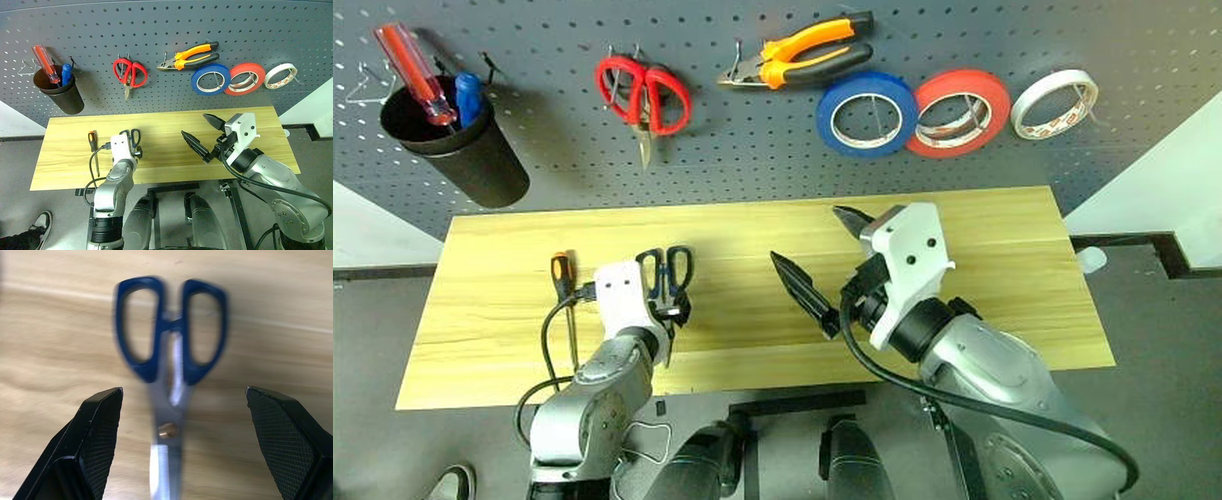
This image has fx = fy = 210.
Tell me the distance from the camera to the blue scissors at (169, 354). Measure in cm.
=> Depth: 15.3cm.
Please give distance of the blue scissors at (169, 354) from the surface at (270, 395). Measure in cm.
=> Roughly 8.4cm.
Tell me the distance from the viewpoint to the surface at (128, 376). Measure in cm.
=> About 14.7cm.
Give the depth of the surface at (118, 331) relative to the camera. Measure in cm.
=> Roughly 15.3cm from the viewpoint.
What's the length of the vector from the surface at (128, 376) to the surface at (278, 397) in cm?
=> Looks like 9.8cm.
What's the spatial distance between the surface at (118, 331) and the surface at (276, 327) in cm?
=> ~12.4cm
